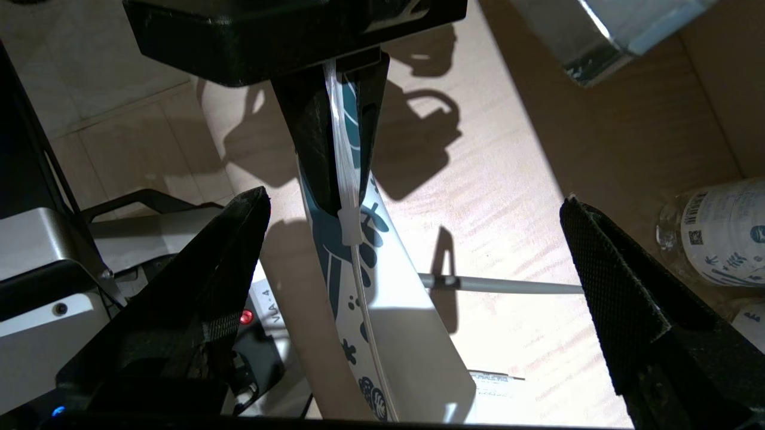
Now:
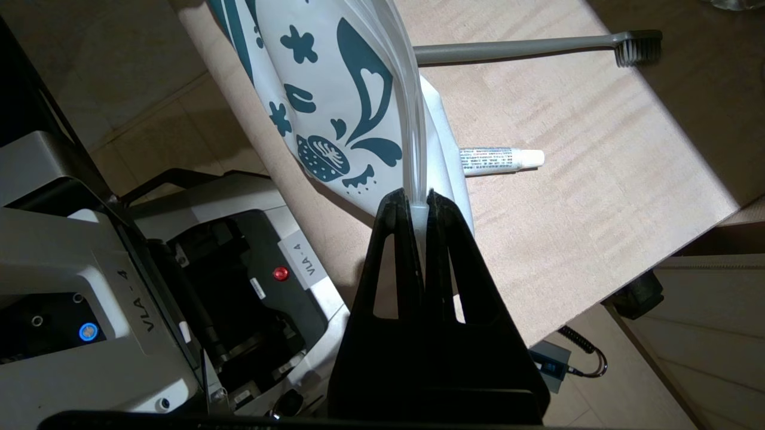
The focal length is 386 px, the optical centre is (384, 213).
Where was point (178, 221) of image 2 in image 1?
[146, 249]
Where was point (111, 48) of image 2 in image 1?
[93, 31]
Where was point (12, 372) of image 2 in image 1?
out of view
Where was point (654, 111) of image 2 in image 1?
hidden
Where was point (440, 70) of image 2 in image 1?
[461, 293]
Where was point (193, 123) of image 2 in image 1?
[172, 130]
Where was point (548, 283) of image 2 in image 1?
out of view
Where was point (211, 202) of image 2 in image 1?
[184, 234]
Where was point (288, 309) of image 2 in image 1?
[246, 351]
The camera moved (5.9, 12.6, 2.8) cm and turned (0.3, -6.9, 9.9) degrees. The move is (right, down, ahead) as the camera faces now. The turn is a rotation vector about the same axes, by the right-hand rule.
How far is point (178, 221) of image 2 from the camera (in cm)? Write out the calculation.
Match in image 1: (146, 249)
Lens distortion: small
With the camera's turn undone = (146, 249) rotated by (-0.3, 6.9, -9.9) degrees = (215, 283)
Parallax in y = 283 − 221 = 62 px
Pixels from centre = 283 − 213 = 70 px
Depth = (focal length × move down − pixels from centre × move ahead) / parallax = (386 × 12.6 − 70 × 2.8) / 62 = (4863.6 − 196) / 62 = 4667.6 / 62 = 75.3 cm
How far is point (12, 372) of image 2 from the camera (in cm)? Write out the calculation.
Match in image 1: out of view, so can't triangulate
Depth by eye ≈ 20.0 cm
